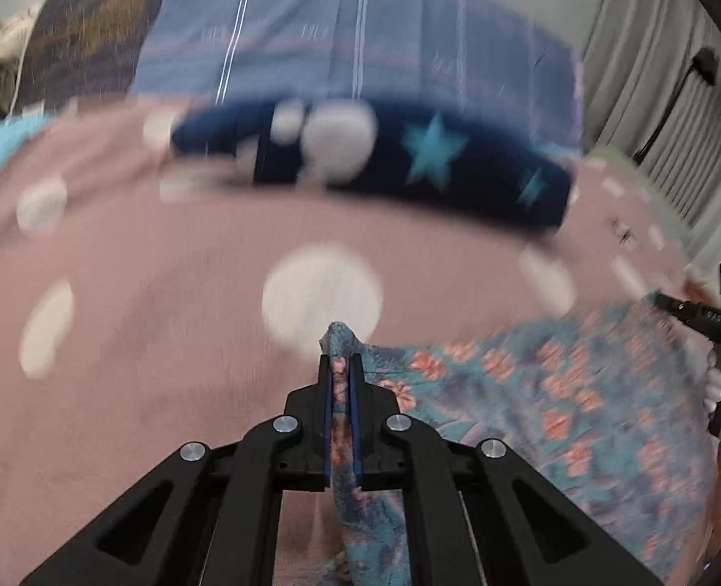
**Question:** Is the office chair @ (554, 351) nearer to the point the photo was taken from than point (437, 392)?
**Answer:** can't see any office chair

**Question:** Point to the pink blanket, then give the depth in metres.
**Answer:** (157, 311), 0.148 m

**Question:** Could you estimate how far point (271, 113) is from the camera, in metres?
**Answer:** 0.218 m

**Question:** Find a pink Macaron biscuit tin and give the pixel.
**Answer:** pink Macaron biscuit tin not found

**Question:** Point (93, 285) is how far from the camera, in metres?
**Answer:** 0.147 m

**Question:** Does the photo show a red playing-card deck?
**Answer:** no

**Question:** Locate the blue striped sheet and estimate the distance from the camera (metres).
**Answer:** (347, 38), 0.555 m

